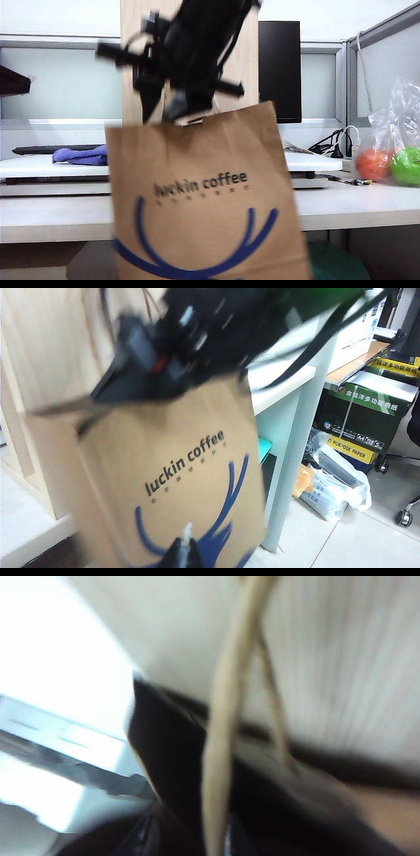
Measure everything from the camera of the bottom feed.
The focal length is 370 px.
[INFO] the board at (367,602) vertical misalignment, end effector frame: 6 centimeters up.
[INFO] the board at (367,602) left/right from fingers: 3 centimeters right.
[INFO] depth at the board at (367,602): 7 centimeters.
